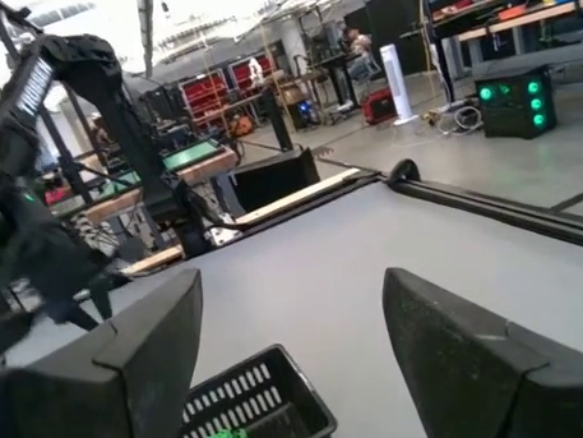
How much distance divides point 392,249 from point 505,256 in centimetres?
13.4

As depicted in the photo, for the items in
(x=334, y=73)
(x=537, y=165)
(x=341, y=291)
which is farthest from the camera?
(x=334, y=73)

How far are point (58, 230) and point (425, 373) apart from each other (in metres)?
0.403

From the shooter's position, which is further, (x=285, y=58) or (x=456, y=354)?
(x=285, y=58)

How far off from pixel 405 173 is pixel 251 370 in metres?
0.509

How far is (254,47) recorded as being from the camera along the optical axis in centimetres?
450.0

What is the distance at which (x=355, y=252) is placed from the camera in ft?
1.919

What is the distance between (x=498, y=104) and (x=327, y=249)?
315.1 cm

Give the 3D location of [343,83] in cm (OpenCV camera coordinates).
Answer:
(59.0, -155.3, 483.3)

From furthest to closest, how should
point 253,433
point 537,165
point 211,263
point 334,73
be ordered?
point 334,73 > point 537,165 > point 211,263 > point 253,433

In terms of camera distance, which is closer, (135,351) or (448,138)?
(135,351)

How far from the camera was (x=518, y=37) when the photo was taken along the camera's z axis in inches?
134.89

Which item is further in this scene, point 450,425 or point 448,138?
point 448,138

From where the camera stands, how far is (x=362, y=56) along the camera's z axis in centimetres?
465.3

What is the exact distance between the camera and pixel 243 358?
1.466 ft

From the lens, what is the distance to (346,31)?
4.594 meters

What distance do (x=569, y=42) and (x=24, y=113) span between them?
3.868m

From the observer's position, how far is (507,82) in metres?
3.120

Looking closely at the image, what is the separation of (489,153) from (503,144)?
16.0 cm

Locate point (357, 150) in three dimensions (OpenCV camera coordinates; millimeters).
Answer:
(644, -680, 4171)

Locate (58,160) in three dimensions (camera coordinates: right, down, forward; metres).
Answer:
(-1.214, -0.306, 2.049)

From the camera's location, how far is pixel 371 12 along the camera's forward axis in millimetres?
4338

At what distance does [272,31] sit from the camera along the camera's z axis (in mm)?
4522
